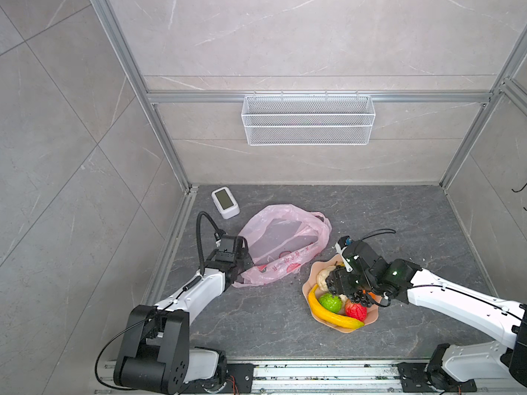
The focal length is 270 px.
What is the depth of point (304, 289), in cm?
85.1
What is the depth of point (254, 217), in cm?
96.1
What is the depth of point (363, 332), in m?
0.83
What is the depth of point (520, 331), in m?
0.42
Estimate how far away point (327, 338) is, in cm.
82.2
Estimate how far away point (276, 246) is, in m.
1.03
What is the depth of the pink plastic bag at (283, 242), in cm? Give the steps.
True span ~ 26.4 cm
Opposite edges: (279, 280), (287, 205)
Span in pixels = sqrt((287 - 279)**2 + (280 - 205)**2) = 75 px
Depth = focal length * true span / span in pixels = 270 * 26.4 / 75 = 95.0 cm
